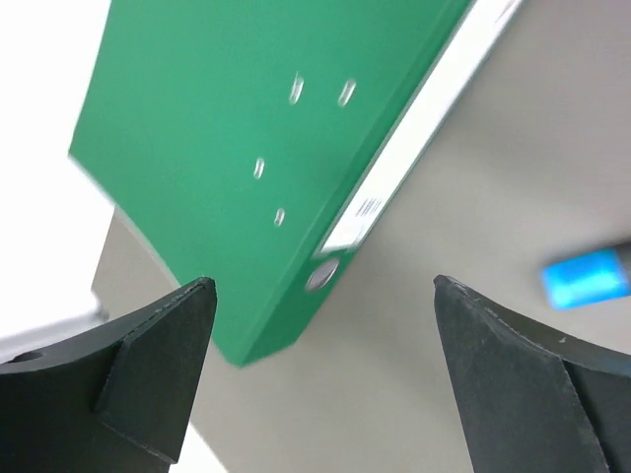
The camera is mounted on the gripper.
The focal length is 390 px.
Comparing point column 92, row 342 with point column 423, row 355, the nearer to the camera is point column 92, row 342.
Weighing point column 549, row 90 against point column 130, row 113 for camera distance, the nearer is point column 549, row 90.
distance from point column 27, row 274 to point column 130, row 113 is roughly 0.25 metres
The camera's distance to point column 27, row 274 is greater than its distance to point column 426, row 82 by 0.23 metres.
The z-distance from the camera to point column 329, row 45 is 0.22 metres.
